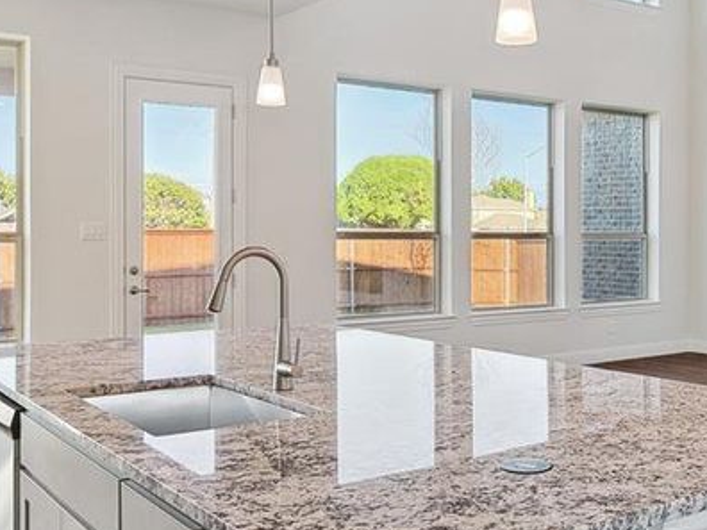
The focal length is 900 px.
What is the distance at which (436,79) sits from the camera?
6987 millimetres

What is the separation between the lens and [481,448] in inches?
62.6

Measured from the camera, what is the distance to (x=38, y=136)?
18.3ft

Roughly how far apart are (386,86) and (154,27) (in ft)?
6.02

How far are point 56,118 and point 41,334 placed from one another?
1.29 m

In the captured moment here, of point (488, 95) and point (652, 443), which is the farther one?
point (488, 95)

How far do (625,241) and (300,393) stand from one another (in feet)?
21.4

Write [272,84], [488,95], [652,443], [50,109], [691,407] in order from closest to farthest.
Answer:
[652,443], [691,407], [272,84], [50,109], [488,95]

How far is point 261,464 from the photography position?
155cm

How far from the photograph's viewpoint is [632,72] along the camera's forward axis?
7.98 m

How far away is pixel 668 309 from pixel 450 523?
301 inches

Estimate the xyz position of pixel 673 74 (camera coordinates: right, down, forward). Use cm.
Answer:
(310, -185, 828)

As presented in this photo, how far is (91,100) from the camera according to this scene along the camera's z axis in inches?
225

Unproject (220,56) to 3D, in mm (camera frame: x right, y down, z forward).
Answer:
(-870, -1402, 6101)

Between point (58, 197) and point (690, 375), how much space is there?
487cm

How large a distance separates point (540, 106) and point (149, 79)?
342cm

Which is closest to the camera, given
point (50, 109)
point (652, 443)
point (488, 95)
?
point (652, 443)

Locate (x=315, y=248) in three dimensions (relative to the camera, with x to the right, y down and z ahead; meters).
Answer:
(-0.26, -0.12, 6.50)

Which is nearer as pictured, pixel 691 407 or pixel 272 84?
pixel 691 407

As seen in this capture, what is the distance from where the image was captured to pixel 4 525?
8.22ft

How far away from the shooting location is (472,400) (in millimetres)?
2023

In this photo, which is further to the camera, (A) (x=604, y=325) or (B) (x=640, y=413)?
(A) (x=604, y=325)

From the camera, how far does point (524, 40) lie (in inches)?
86.4
